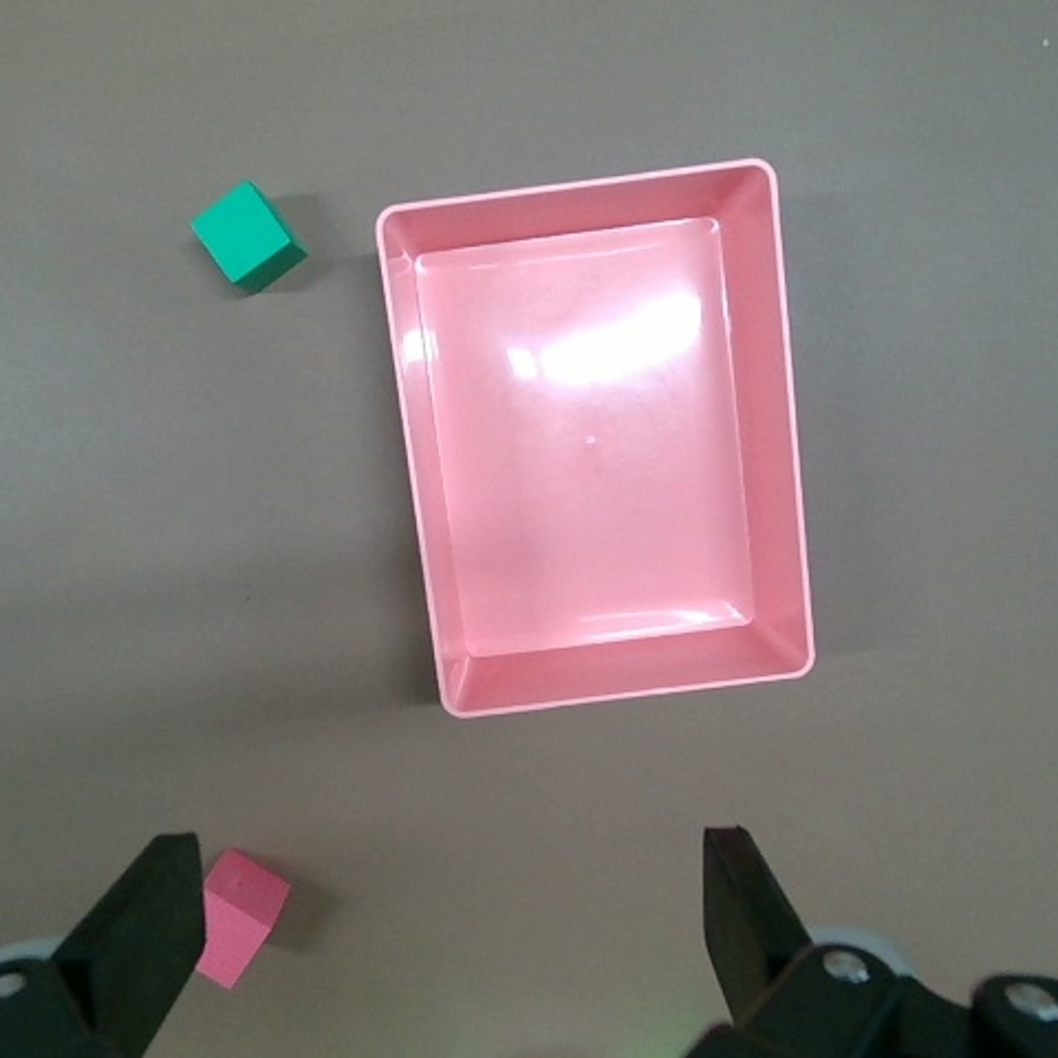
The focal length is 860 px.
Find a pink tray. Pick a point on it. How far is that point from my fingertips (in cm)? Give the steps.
Where the fingertips would meet: at (453, 843), depth ≈ 16.4 cm
Pink tray: at (589, 331), depth ≈ 60.9 cm
Forward = object depth − fingertip depth = 60.9 − 16.4 = 44.5 cm
Right of the fingertips ≈ 6.8 cm
Down from the fingertips ≈ -20.3 cm
Straight-line distance = √(forward² + right² + down²) = √(44.5² + 6.8² + (-20.3)²) = 49.4 cm
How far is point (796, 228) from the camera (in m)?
0.597
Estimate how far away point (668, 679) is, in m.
0.569
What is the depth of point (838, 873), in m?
0.668
